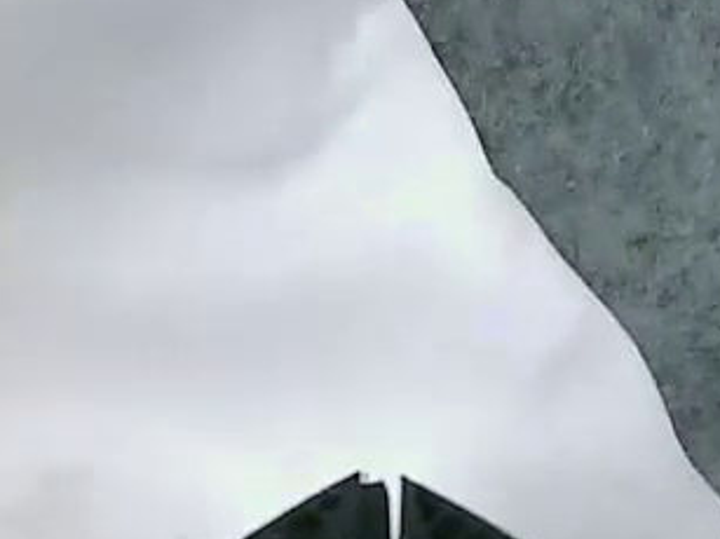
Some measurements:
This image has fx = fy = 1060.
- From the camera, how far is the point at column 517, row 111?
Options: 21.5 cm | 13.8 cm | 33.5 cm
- 21.5 cm
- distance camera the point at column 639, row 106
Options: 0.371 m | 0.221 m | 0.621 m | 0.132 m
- 0.221 m
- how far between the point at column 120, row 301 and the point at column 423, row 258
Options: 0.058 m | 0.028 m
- 0.058 m
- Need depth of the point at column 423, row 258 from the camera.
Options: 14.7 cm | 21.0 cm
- 21.0 cm
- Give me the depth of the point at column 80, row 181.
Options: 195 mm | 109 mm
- 195 mm
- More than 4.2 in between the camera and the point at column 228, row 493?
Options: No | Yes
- Yes
